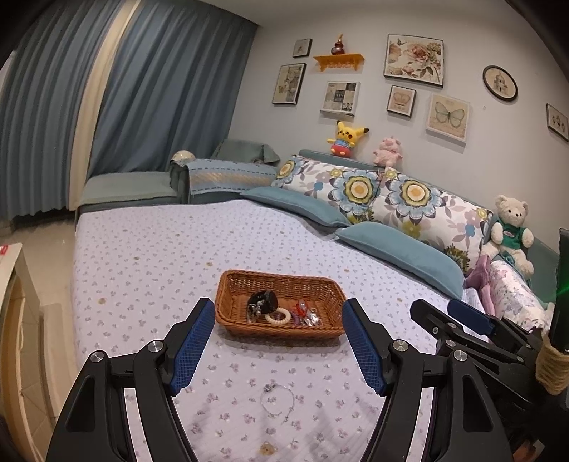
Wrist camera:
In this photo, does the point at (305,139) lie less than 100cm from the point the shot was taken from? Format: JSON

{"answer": false}

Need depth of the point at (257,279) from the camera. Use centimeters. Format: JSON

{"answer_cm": 53.0}

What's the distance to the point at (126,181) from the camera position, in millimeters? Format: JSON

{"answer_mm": 1360}

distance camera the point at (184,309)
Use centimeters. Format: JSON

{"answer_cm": 42.1}

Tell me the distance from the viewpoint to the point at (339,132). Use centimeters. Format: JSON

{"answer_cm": 142.1}

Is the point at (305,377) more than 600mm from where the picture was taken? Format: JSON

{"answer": false}

